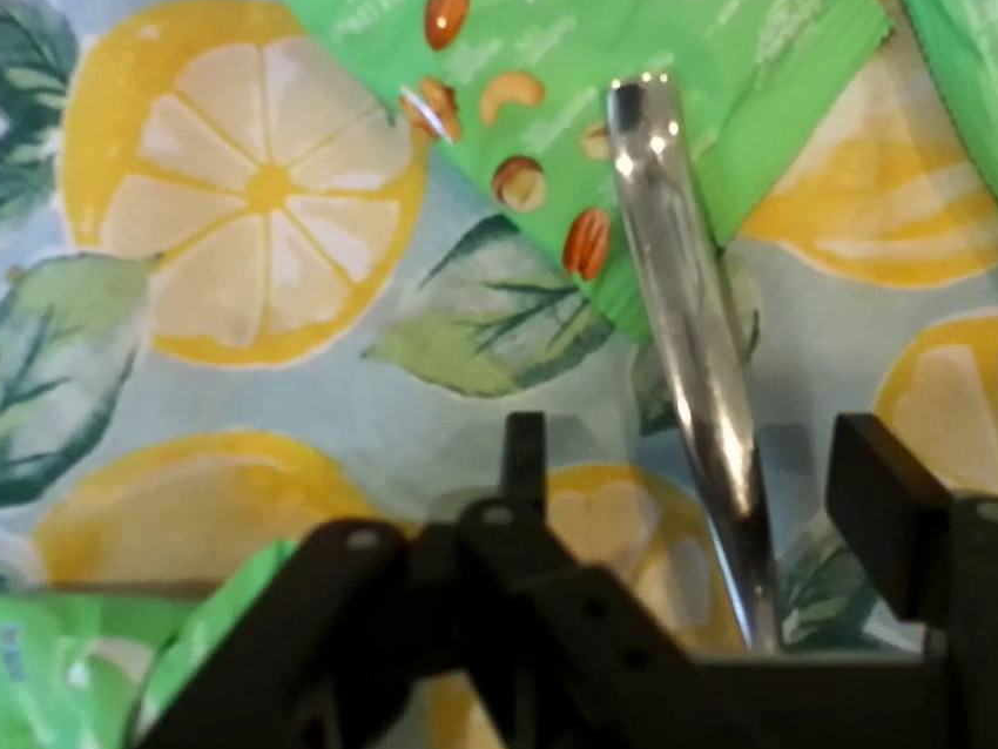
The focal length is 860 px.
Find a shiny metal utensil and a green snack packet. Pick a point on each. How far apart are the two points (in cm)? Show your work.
Shiny metal utensil: at (688, 305), depth ~ 17.2 cm
Green snack packet: at (537, 65), depth ~ 16.9 cm
Gap in the image plane ~ 5.6 cm
Depth gap = 17.2 - 16.9 = 0.3 cm
Straight-line distance = sqrt(gap in the image plane**2 + depth gap**2) = sqrt(5.6**2 + 0.3**2) = 5.6 cm
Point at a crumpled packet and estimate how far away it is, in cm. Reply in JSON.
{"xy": [54, 658], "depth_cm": 14.4}
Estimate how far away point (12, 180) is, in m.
0.178
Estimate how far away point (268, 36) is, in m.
0.184
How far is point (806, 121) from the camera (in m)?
0.182
